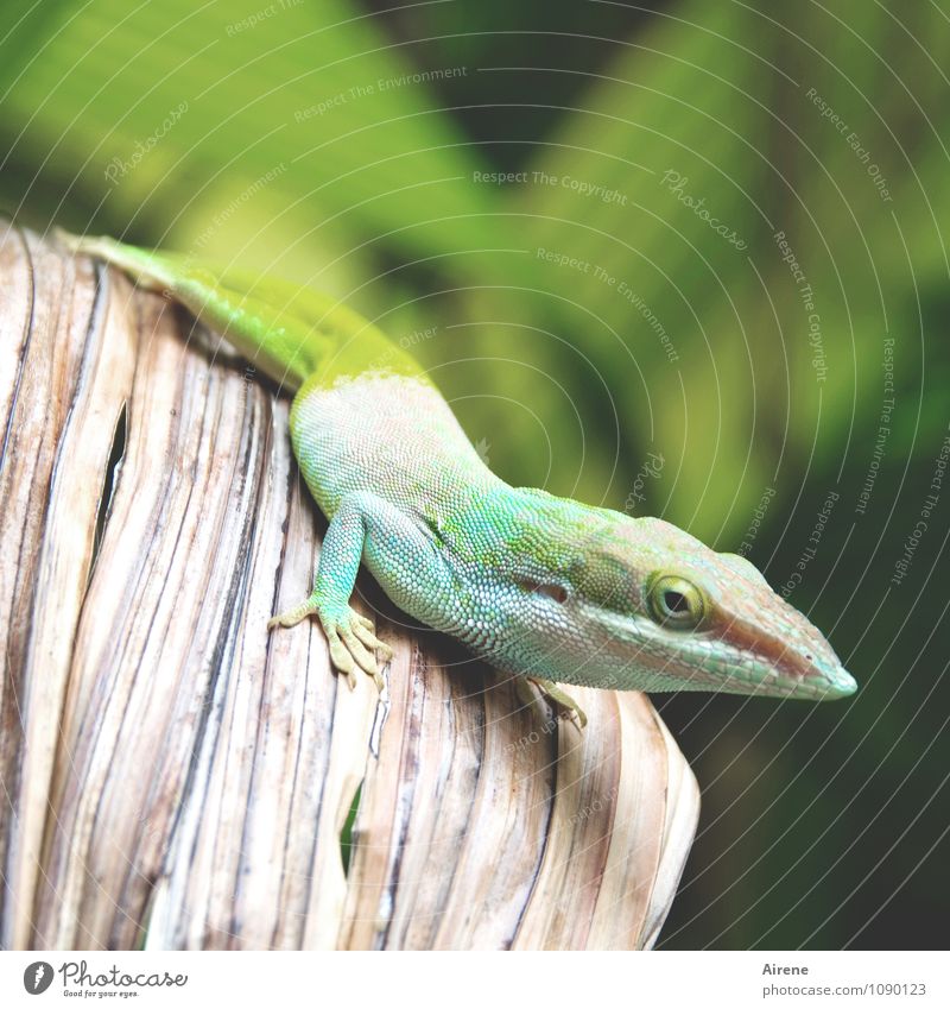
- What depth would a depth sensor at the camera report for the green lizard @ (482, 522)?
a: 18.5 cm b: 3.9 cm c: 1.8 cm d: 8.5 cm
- d: 8.5 cm
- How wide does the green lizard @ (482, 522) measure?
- 1.7 cm.
